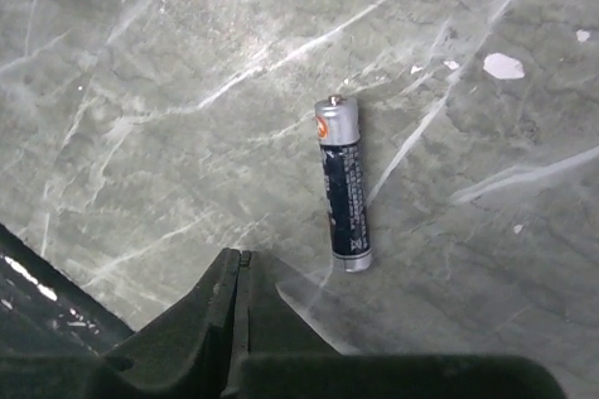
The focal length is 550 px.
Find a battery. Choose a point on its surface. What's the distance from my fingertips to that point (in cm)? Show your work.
Where the fingertips would meet: at (239, 259), depth ≈ 14.9 cm
Battery: at (334, 110), depth ≈ 12.6 cm
Ahead = object depth − fingertip depth = 12.6 − 14.9 = -2.3 cm
Right of the fingertips ≈ 2.3 cm
Down from the fingertips ≈ -3.7 cm
Total distance = √(ahead² + right² + down²) = √((-2.3)² + 2.3² + (-3.7)²) = 4.9 cm
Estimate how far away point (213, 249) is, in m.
0.160
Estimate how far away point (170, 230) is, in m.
0.163
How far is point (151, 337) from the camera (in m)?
0.085
